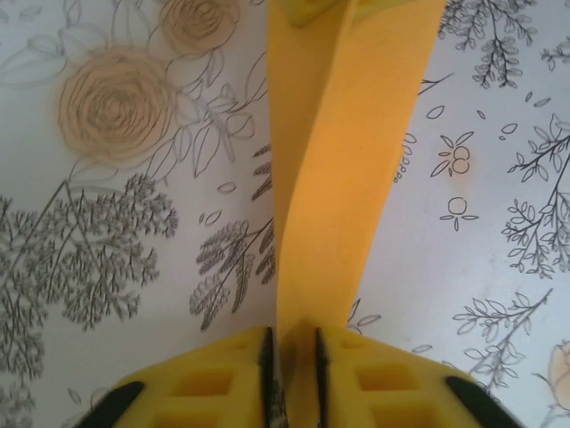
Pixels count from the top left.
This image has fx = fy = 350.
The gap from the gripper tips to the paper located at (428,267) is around 4.5 cm.
